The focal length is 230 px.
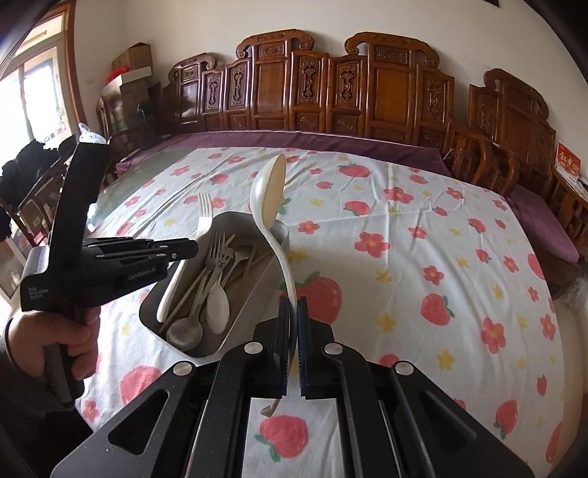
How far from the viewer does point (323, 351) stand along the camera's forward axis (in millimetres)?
78

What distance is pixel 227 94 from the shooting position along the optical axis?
1219 mm

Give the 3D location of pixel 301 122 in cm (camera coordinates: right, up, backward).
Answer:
(5.2, 72.8, -116.8)

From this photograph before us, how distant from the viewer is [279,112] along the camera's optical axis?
1179 millimetres

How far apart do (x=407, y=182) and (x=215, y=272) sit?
1.525ft

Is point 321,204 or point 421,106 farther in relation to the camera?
point 421,106

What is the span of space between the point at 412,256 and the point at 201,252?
0.317 meters

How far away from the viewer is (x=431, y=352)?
210mm

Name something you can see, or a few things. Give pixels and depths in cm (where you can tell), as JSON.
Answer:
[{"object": "fork", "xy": [203, 220]}, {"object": "box", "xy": [254, 291], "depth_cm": 23.0}, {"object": "large white ladle", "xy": [269, 198], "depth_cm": 14.0}]

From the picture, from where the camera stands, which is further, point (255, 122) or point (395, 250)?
point (255, 122)

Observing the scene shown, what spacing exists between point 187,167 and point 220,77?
1070mm

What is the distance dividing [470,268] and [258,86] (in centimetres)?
142.7

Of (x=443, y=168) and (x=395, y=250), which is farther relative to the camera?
(x=443, y=168)

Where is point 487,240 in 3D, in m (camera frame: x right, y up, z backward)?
(0.394, 0.016, -0.331)

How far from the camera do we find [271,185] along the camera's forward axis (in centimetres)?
14.0

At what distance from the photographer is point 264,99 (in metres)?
1.165

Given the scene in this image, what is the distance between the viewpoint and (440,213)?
0.393 metres

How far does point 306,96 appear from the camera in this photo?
107.3cm
